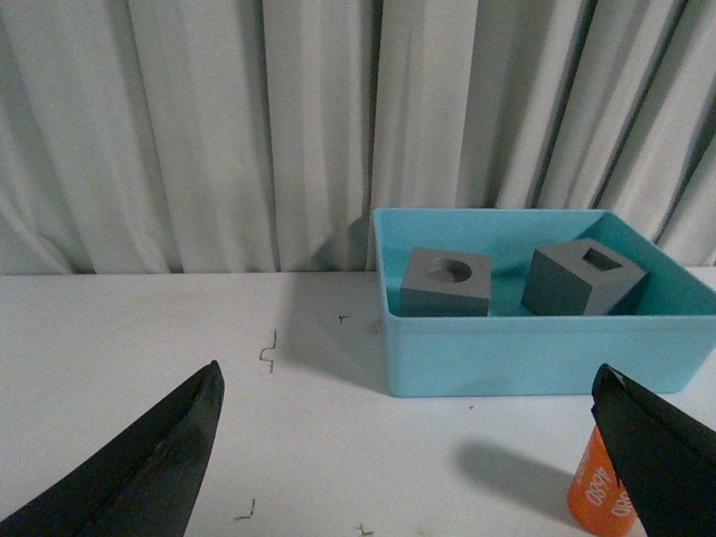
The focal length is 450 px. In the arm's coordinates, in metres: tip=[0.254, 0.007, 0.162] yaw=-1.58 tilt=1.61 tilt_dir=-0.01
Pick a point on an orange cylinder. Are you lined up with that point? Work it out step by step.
Orange cylinder: at (599, 492)
Going straight down, the gripper lands: below the picture
Offset right in the picture ≈ 0.167 m
Offset up in the picture ≈ 0.121 m
Picture right, in the arm's axes = (cos(yaw), sin(yaw)) = (cos(-1.58), sin(-1.58)) = (-0.009, -1.000)
Picture up, in the arm's axes = (-sin(yaw), cos(yaw)) = (1.000, -0.009)
Move = offset right × picture right + offset up × picture up = 0.167 × (-0.009, -1.000) + 0.121 × (1.000, -0.009) = (0.119, -0.168) m
New position = tip + move = (0.254, 0.007) + (0.119, -0.168) = (0.373, -0.161) m
Length of the move = √(0.119² + (-0.168)²) = 0.206 m
Lined up (within 0.02 m)? 0.206 ≥ 0.02, so no
